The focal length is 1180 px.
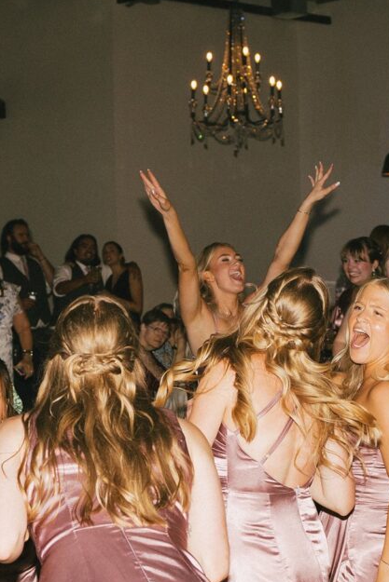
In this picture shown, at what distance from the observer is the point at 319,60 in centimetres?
1164

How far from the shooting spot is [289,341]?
2.51 meters

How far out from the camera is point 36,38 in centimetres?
1107

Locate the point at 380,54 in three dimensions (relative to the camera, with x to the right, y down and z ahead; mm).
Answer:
(1749, -2231, 11168)

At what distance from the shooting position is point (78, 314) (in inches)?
84.2

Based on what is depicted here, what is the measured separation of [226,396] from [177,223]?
5.81 feet

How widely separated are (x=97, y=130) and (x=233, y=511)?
27.0ft

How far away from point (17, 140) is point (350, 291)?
769 centimetres

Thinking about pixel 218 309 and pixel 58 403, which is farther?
pixel 218 309

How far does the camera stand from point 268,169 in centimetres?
1146

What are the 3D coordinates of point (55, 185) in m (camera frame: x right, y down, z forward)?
(-1.27, -0.96, 10.85)

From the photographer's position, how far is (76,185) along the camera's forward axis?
419 inches

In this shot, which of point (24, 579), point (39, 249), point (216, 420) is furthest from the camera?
point (39, 249)

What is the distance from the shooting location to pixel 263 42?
11.4 metres

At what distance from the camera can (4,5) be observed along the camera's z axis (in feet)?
37.6

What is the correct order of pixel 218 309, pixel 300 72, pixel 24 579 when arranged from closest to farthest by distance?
1. pixel 24 579
2. pixel 218 309
3. pixel 300 72

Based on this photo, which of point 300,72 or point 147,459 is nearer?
point 147,459

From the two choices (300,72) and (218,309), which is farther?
(300,72)

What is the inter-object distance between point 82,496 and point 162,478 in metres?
0.14

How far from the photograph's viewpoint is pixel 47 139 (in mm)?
10966

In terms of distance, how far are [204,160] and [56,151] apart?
53.4 inches

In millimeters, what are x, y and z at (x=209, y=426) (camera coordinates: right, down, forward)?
(31, 282, 2435)

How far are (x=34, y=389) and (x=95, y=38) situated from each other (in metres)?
4.61
